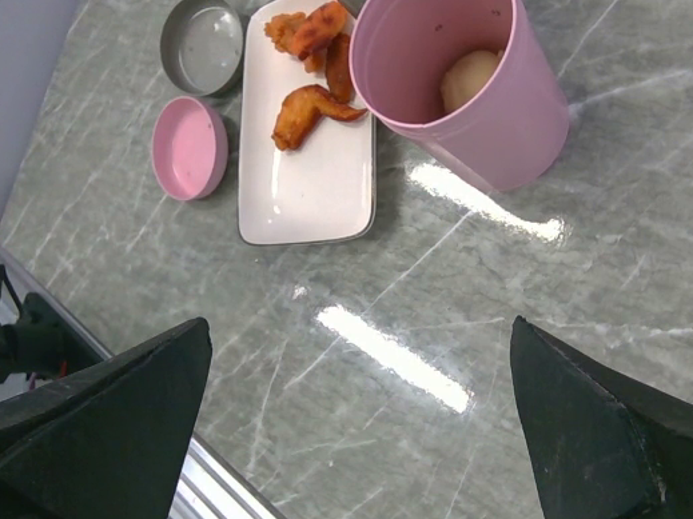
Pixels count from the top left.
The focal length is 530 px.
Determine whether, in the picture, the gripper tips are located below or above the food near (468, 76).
below
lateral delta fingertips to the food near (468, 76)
0.074 m right
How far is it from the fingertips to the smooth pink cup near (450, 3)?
0.282 m
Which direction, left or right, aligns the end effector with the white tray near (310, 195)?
left
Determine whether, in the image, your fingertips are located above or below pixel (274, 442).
above
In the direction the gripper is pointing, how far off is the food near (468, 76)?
0.292 m
